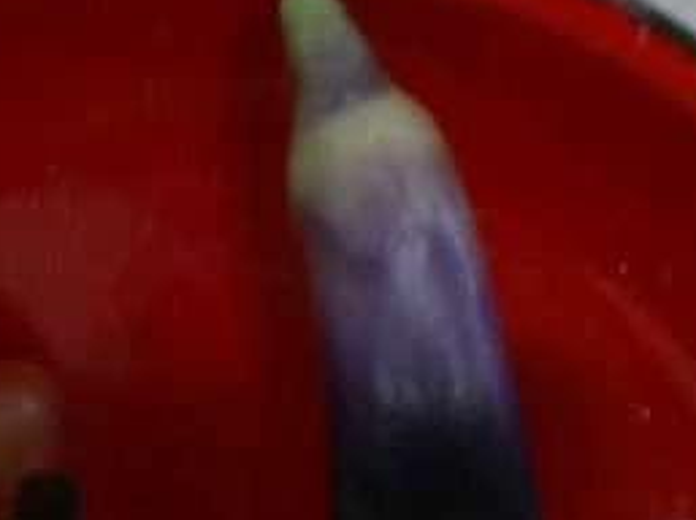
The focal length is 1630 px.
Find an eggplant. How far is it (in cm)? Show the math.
Location: (423, 456)
Endpoints: (327, 382), (510, 368)
Span in pixels = √((510 − 327)² + (382 − 368)²) = 184 px
Real span ≈ 2.5 cm
Depth = focal length × real span / span in pixels = 1630 × 2.5 / 184 = 22.1 cm
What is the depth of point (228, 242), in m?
0.257
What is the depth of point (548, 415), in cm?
25.6
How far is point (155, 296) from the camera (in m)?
0.259
